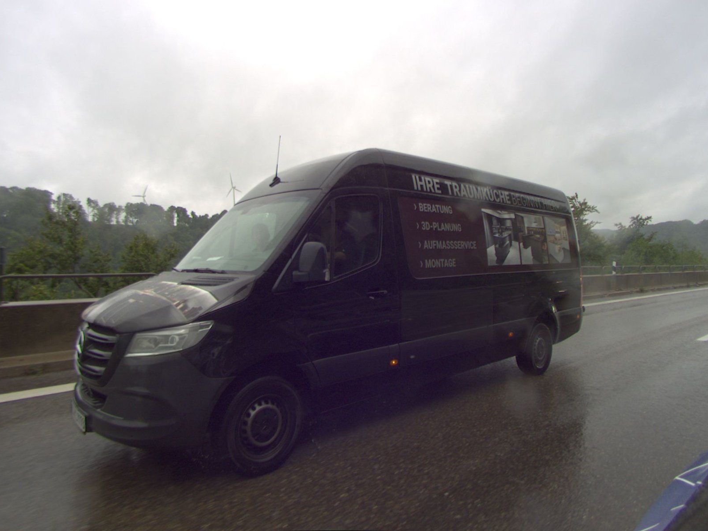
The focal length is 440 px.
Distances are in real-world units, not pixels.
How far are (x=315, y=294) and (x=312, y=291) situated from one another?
0.03 meters

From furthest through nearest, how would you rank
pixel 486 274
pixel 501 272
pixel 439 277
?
pixel 501 272, pixel 486 274, pixel 439 277

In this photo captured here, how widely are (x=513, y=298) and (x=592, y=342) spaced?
12.3 ft

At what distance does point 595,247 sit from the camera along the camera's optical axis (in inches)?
1587

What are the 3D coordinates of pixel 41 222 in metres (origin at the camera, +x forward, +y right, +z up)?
(12.25, -8.96, 1.18)

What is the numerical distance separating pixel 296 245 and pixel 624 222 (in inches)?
2345

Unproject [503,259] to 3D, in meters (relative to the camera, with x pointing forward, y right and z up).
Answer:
(5.32, 1.78, 0.07)

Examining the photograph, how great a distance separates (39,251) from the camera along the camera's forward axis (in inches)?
467

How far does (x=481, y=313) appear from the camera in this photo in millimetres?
4925

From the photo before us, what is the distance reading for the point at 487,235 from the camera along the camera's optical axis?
16.9 ft

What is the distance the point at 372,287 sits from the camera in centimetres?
378

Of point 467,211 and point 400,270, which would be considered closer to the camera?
point 400,270

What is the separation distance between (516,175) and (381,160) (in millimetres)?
2251

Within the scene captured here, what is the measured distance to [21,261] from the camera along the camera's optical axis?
39.3ft

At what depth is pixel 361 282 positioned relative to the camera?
143 inches

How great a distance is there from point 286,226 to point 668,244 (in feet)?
178

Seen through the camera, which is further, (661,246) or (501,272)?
(661,246)

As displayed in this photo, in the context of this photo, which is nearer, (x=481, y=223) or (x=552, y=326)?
(x=481, y=223)

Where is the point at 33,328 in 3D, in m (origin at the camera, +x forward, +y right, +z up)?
(6.11, -4.57, -0.87)

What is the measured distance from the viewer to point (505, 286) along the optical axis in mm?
5106

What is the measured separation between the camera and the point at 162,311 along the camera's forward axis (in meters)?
3.26

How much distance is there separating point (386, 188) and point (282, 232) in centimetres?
144

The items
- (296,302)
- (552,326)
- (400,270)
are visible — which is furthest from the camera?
(552,326)
